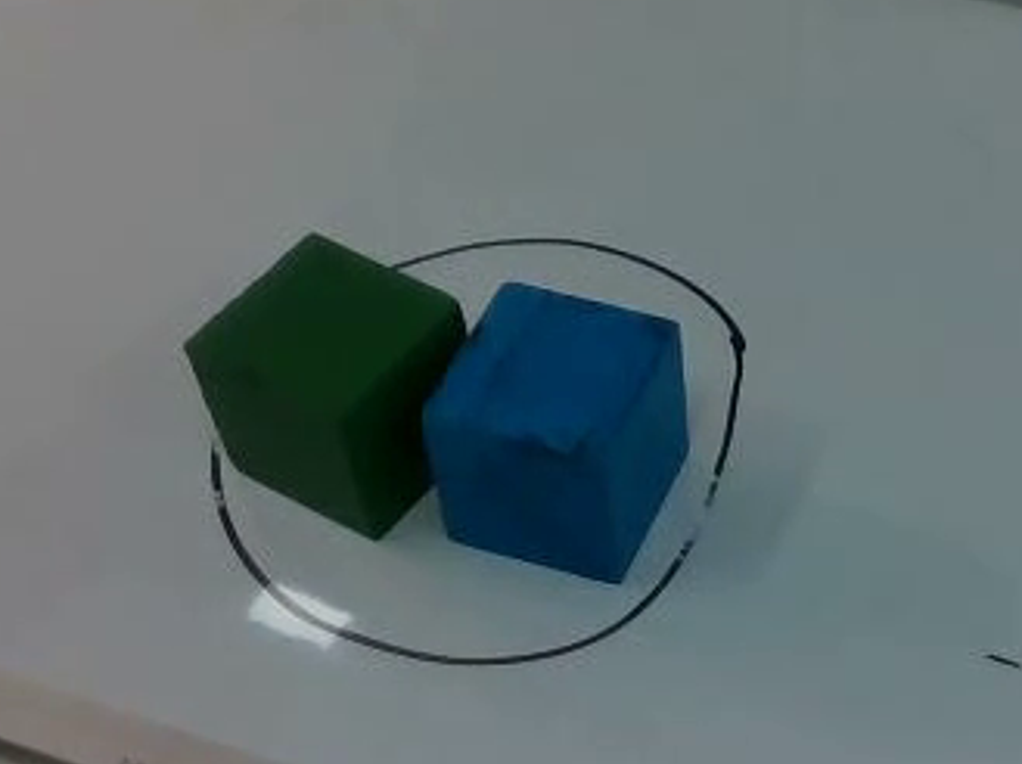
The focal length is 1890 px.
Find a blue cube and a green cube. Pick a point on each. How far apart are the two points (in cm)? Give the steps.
Blue cube: pixel (557, 436), depth ≈ 44.6 cm
Green cube: pixel (321, 358), depth ≈ 46.7 cm
Offset in the image plane ≈ 6.4 cm
Depth offset = 46.7 − 44.6 = 2.1 cm
Total distance = √(offset in the image plane² + depth offset²) = √(6.4² + 2.1²) = 6.7 cm
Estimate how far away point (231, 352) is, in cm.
47.0
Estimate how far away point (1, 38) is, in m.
0.643
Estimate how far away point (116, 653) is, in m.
0.472
